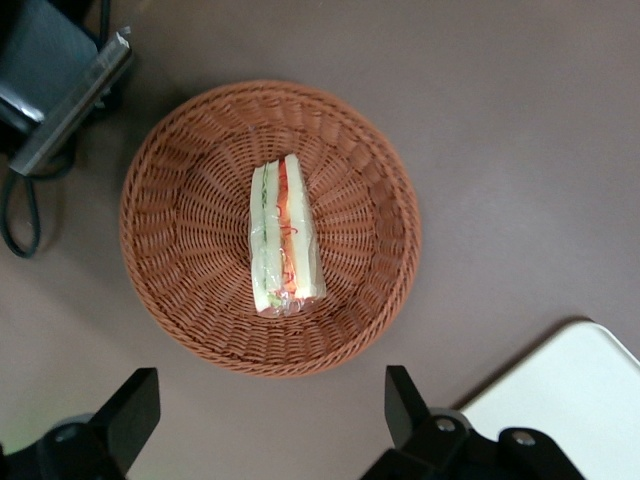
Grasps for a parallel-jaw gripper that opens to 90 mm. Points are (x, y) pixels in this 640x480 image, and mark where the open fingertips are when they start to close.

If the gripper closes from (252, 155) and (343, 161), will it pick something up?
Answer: No

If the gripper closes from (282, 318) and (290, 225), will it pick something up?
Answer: No

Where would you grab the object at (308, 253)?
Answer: [[232, 255], [335, 262]]

